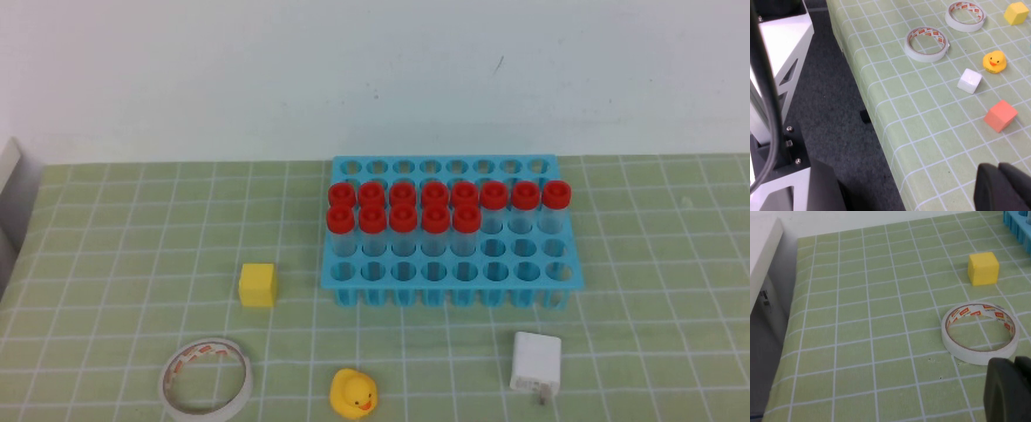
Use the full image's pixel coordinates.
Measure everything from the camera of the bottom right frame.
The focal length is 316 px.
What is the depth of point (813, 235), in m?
0.720
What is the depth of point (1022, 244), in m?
0.586
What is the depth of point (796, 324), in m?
0.492
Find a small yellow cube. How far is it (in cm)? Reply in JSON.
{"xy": [983, 267], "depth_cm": 48.7}
